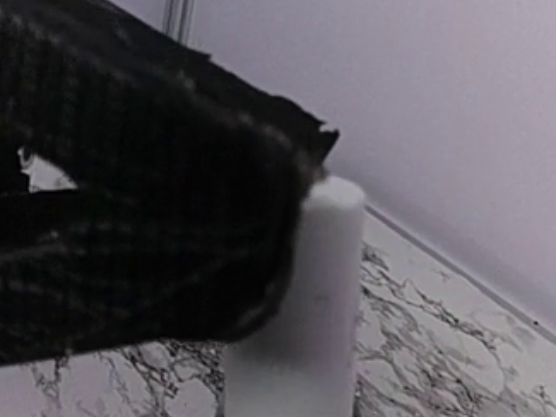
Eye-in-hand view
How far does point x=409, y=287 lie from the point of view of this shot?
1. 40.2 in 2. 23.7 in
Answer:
2. 23.7 in
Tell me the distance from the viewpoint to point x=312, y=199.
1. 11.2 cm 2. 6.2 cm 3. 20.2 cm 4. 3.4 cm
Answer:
2. 6.2 cm
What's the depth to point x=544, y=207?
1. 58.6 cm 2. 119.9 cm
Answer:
1. 58.6 cm
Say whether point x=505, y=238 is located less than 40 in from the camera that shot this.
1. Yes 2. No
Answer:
1. Yes
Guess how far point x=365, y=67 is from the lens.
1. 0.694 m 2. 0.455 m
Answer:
1. 0.694 m
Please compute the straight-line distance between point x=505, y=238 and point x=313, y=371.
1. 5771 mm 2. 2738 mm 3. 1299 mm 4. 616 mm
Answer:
4. 616 mm
